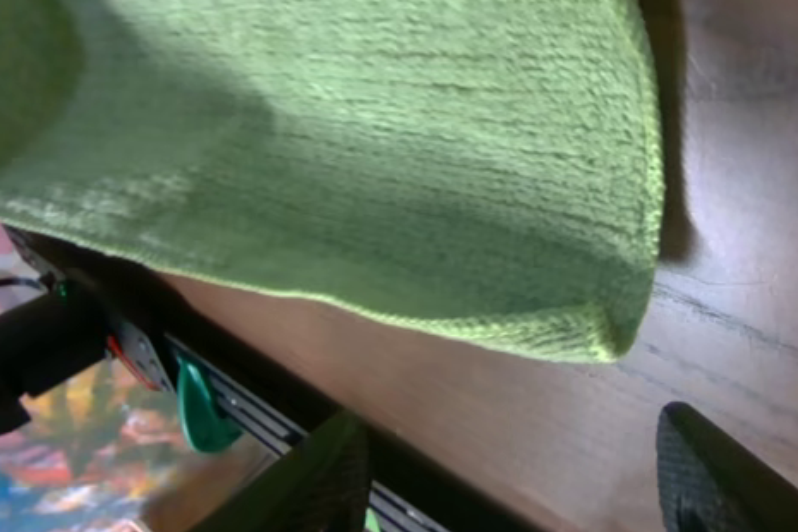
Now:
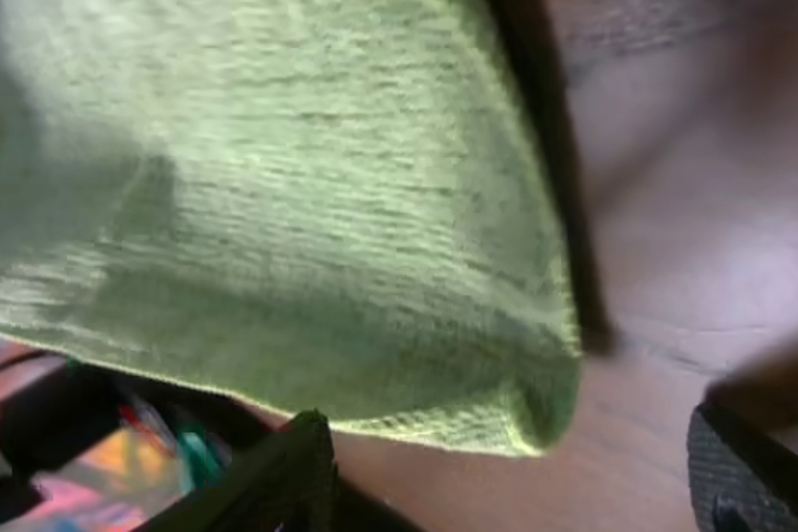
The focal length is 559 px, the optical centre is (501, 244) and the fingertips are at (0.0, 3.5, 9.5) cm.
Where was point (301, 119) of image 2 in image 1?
[432, 88]
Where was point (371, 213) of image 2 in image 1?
[478, 171]
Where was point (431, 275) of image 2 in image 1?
[526, 224]
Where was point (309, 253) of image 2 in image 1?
[402, 201]
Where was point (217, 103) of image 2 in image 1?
[341, 67]
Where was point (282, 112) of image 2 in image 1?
[413, 80]
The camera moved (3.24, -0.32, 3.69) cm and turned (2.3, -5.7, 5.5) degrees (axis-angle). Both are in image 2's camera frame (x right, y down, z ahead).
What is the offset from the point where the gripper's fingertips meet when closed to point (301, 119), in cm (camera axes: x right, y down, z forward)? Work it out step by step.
Match in image 1: (432, 88)
Lens distortion: small
With the camera's turn undone = (432, 88) rotated by (-2.3, 5.7, -5.5) degrees = (475, 118)
Shift in x = 475 − 301 = 174 px
Pixels from centre = 475 − 501 = -26 px
Depth = (focal length × move right − pixels from centre × move ahead) / shift = (559 × 3.24 − (-26) × 3.69) / 174 = (1811.16 − (-95.94)) / 174 = 1907.1 / 174 = 11.0 cm
Right of the camera = (x − centre x) × depth / focal length = (301 − 501) × 11.0 / 559 = -3.9 cm
Down from the camera = (y − centre y) × depth / focal length = (119 − 244) × 11.0 / 559 = -2.5 cm
Offset = (right, down, depth) − fingertips = (-3.9, -2.5, 11.0) − (0.0, 3.5, 9.5) = (-3.9, -6.0, 1.5) cm
Would closing now pinch that exact spot? no
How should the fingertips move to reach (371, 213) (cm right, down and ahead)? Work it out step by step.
Match in image 1: (478, 171)
Lens distortion: small
With the camera's turn undone = (478, 171) rotated by (-2.3, 5.7, -5.5) degrees = (528, 194)
Shift in x = 528 − 371 = 157 px
Pixels from centre = 528 − 501 = 27 px
Depth = (focal length × move right − pixels from centre × move ahead) / shift = (559 × 3.24 − 27 × 3.69) / 157 = (1811.16 − 99.63) / 157 = 1711.53 / 157 = 10.9 cm
Right of the camera = (x − centre x) × depth / focal length = (371 − 501) × 10.9 / 559 = -2.5 cm
Down from the camera = (y − centre y) × depth / focal length = (213 − 244) × 10.9 / 559 = -0.6 cm
Offset = (right, down, depth) − fingertips = (-2.5, -0.6, 10.9) − (0.0, 3.5, 9.5) = (-2.5, -4.1, 1.4) cm
Would closing now pinch that exact spot? no
